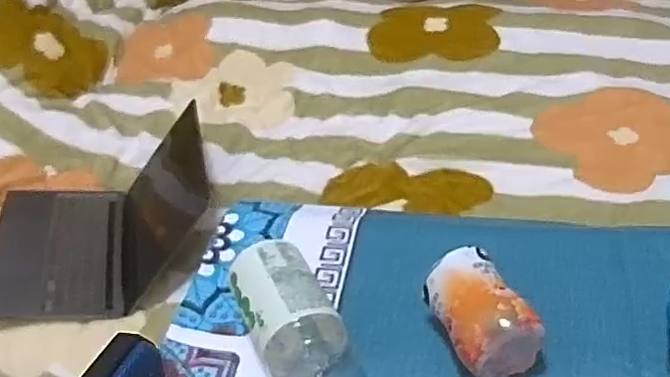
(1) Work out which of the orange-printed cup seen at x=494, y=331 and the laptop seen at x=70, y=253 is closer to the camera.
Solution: orange-printed cup
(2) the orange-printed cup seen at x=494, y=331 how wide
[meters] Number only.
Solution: 0.055
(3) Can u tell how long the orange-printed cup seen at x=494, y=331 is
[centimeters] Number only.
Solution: 9.9
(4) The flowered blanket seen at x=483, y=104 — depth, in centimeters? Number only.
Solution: 104.7
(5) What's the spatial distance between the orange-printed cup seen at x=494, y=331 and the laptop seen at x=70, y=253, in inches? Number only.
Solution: 26.1
